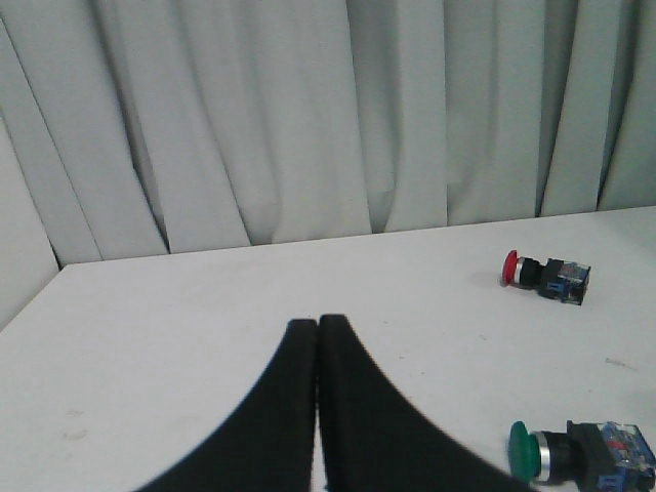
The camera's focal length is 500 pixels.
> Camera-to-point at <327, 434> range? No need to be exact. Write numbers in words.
Eighty-eight millimetres.
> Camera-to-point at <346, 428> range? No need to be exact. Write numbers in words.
Seventy-one millimetres.
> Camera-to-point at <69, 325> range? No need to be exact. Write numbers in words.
Five hundred forty-seven millimetres.
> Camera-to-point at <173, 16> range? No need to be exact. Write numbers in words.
Five hundred forty-two millimetres.
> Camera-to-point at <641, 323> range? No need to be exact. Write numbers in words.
Four hundred fifty-seven millimetres.
